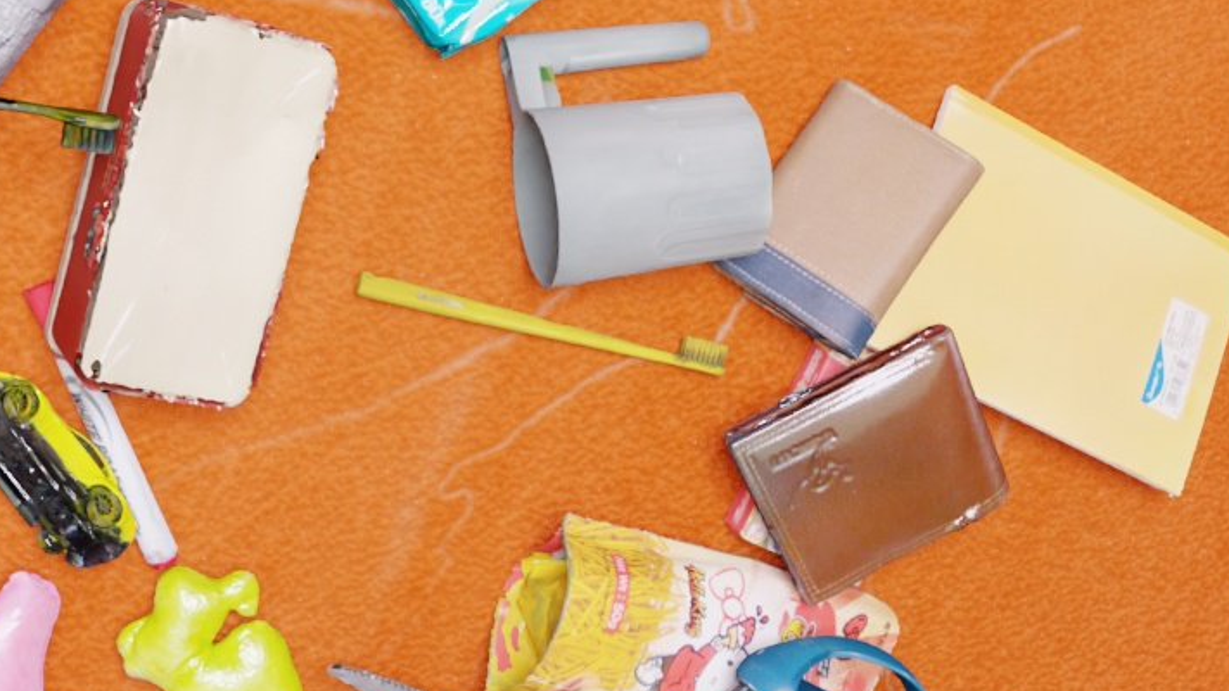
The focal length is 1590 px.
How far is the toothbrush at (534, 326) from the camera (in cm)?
77.5
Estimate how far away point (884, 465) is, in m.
0.765
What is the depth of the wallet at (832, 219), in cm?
77.7
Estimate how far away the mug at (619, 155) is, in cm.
74.3
